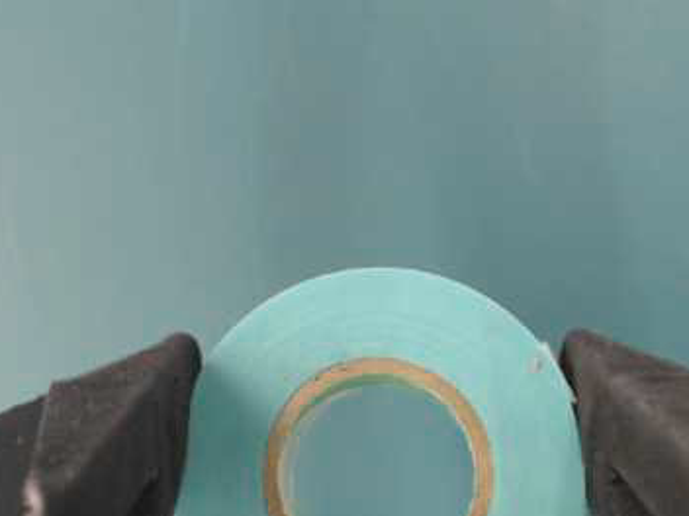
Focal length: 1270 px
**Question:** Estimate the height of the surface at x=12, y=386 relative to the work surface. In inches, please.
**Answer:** About 0.0 inches

